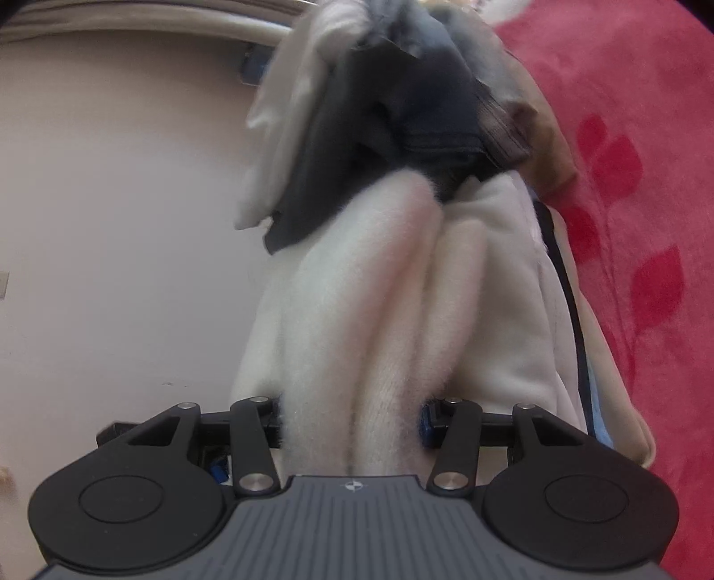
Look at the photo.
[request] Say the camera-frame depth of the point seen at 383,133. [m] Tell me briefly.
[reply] That's 0.196 m.
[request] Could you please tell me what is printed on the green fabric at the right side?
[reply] It's actually red, with a leaf pattern.
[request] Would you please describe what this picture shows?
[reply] A black gripper is closed around fuzzy white fabric, with a pile of white, dark grey and beige cloth behind it, a pale surface on the left and a red leaf-patterned fabric on the right.
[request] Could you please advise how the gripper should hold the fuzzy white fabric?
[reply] Gently but firmly, without snagging it.
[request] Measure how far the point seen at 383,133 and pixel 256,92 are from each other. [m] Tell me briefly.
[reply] 1.189 m
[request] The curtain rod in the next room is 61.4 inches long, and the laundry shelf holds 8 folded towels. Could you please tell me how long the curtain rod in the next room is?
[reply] The curtain rod in the next room is 61.4 inches long.
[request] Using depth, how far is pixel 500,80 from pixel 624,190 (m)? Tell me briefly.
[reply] Roughly 0.125 m.
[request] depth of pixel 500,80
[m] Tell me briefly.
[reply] The depth is 0.193 m.
